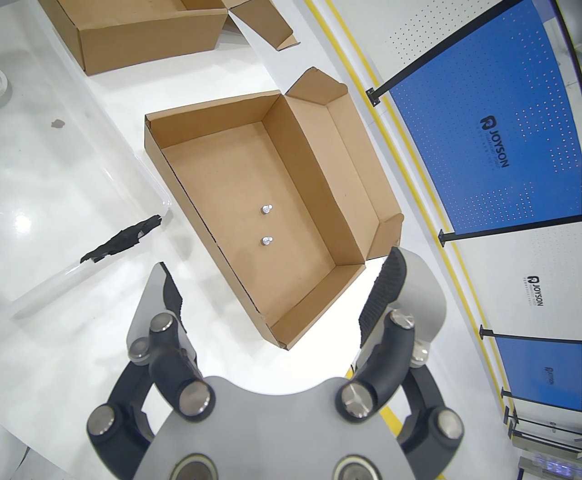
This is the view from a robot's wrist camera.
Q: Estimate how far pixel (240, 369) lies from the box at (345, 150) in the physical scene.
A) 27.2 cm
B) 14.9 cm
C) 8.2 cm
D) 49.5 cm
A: D
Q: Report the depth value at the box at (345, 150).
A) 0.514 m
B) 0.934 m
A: A
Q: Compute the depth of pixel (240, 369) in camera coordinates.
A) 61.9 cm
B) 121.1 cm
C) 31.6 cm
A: C
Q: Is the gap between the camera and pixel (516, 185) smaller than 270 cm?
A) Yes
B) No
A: A
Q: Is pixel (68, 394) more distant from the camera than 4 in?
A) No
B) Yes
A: B
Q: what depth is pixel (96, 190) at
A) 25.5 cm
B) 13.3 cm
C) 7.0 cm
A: A
